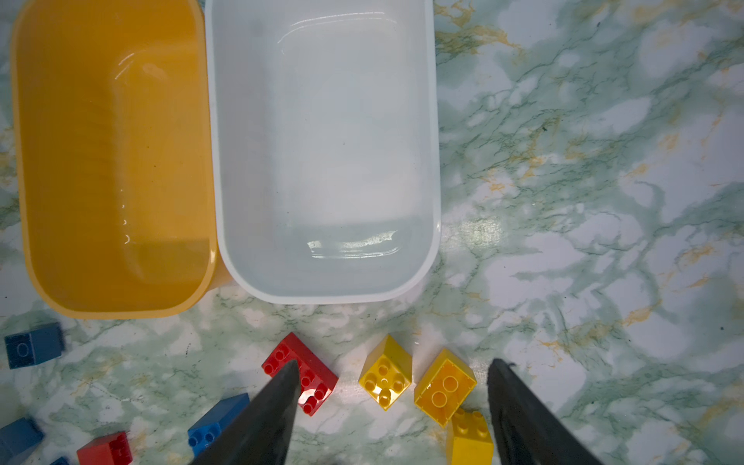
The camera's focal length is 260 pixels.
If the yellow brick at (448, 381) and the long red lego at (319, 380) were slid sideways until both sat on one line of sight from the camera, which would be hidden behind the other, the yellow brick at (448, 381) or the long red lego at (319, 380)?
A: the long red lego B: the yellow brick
A: the long red lego

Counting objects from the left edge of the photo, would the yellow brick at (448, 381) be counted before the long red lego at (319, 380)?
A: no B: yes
A: no

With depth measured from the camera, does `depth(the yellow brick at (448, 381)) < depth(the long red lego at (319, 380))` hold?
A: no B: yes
B: yes

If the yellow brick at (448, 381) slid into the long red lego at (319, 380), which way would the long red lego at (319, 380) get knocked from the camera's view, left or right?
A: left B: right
A: left

